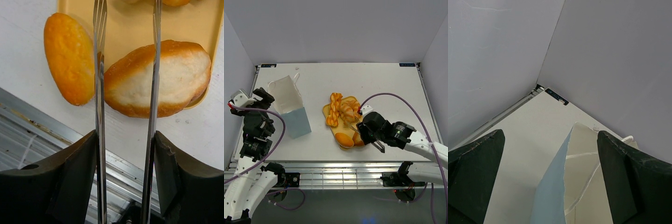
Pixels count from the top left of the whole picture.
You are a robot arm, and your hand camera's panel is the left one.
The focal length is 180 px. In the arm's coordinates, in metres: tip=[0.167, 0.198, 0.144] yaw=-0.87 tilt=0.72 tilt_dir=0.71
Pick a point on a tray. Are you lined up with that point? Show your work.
Tray: at (129, 28)
Spot straight below the gripper: (129, 116)
Gap right in the image: about -0.002 m
Gap up in the image: about 0.118 m
Image right, in the arm's axes = (cos(yaw), sin(yaw)) = (cos(-0.87), sin(-0.87)) = (0.645, -0.764)
Image up, in the arm's axes = (-sin(yaw), cos(yaw)) = (0.764, 0.645)
Move = gap right * image right + gap up * image up = -0.002 * (0.645, -0.764) + 0.118 * (0.764, 0.645) = (0.089, 0.078) m
Goal = tip + move = (0.167, 0.198) + (0.089, 0.078) = (0.256, 0.276) m
Distance to move = sqrt(0.089^2 + 0.078^2) = 0.118 m
Lined up (within 0.02 m)? 0.118 >= 0.02, so no
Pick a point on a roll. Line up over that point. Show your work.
Roll: at (177, 79)
Spot straight below the gripper: (129, 116)
Gap right in the image: about 0.055 m
Gap up in the image: about 0.047 m
Image right, in the arm's axes = (cos(yaw), sin(yaw)) = (cos(-0.87), sin(-0.87)) = (0.645, -0.764)
Image up, in the arm's axes = (-sin(yaw), cos(yaw)) = (0.764, 0.645)
Move = gap right * image right + gap up * image up = 0.055 * (0.645, -0.764) + 0.047 * (0.764, 0.645) = (0.071, -0.012) m
Goal = tip + move = (0.167, 0.198) + (0.071, -0.012) = (0.238, 0.186) m
Distance to move = sqrt(0.071^2 + (-0.012)^2) = 0.072 m
Lined up to begin with (within 0.02 m)? 0.072 >= 0.02, so no
